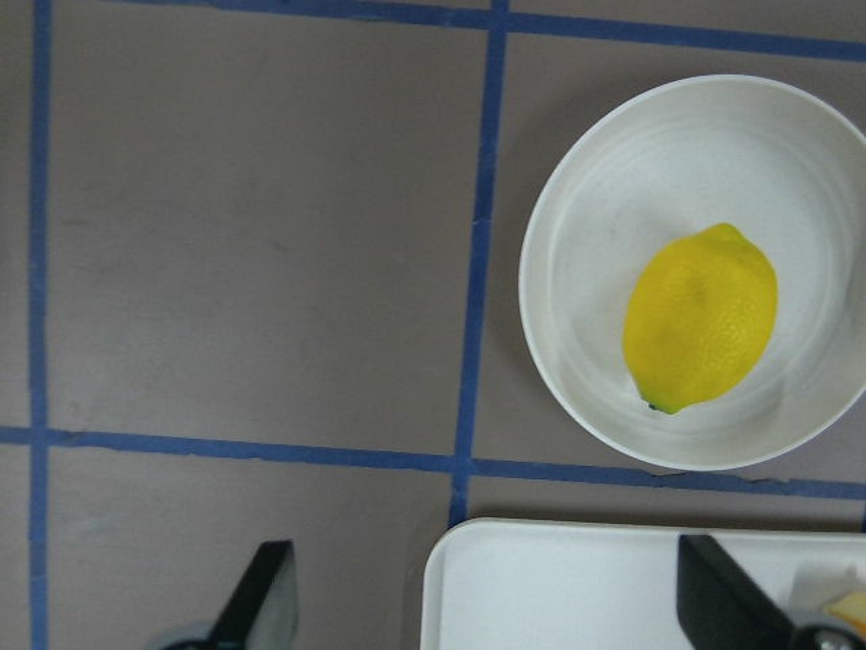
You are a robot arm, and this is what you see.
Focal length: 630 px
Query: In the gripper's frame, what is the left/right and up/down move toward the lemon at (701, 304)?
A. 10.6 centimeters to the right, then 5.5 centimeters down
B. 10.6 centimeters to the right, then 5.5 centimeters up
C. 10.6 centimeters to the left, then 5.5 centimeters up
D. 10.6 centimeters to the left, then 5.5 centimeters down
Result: B
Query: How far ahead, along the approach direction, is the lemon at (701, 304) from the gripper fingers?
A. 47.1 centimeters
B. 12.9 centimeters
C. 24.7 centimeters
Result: B
